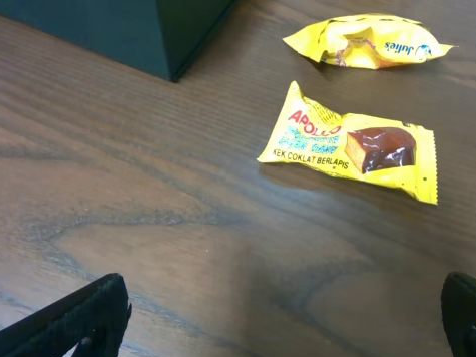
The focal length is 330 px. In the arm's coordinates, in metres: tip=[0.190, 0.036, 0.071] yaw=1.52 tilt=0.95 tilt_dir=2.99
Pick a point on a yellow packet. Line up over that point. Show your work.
Yellow packet: pixel (370, 149)
Where the gripper would land: (257, 325)
Error right in the image ≈ 0.061 m
Error up in the image ≈ 0.096 m
Image right, in the arm's axes = (cos(yaw), sin(yaw)) = (cos(1.52), sin(1.52)) = (0.051, 0.999)
Image up, in the arm's axes = (-sin(yaw), cos(yaw)) = (-0.999, 0.051)
Move = error right * image right + error up * image up = 0.061 * (0.051, 0.999) + 0.096 * (-0.999, 0.051) = (-0.093, 0.066) m
Goal = tip + move = (0.190, 0.036) + (-0.093, 0.066) = (0.097, 0.102) m
Distance to move = sqrt((-0.093)^2 + 0.066^2) = 0.114 m
Lined up before moving (within 0.02 m)? 0.114 >= 0.02, so no
